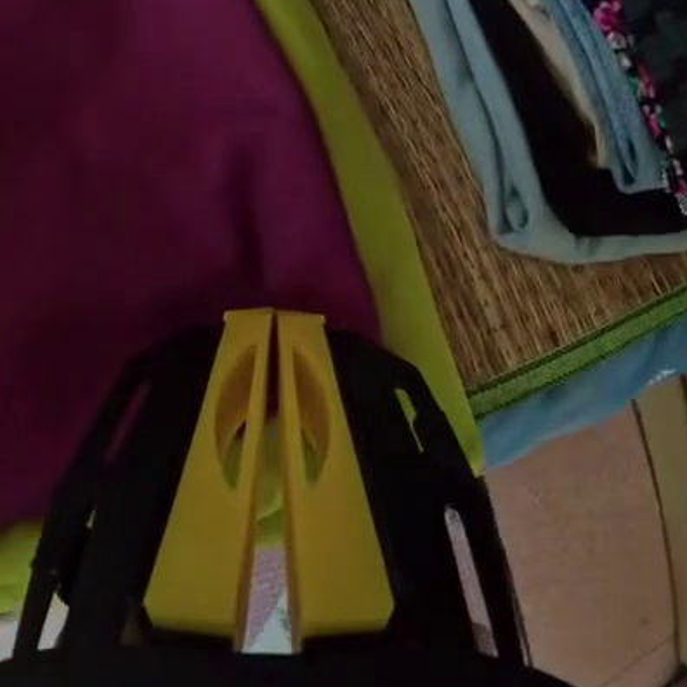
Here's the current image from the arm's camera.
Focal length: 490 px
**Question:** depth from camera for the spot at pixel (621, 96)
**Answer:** 18.3 cm

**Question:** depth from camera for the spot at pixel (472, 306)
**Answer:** 25.1 cm

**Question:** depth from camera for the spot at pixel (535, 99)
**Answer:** 22.7 cm

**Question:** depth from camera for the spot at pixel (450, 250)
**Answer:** 25.5 cm

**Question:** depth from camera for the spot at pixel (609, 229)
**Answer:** 23.0 cm

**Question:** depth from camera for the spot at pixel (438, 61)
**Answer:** 26.4 cm

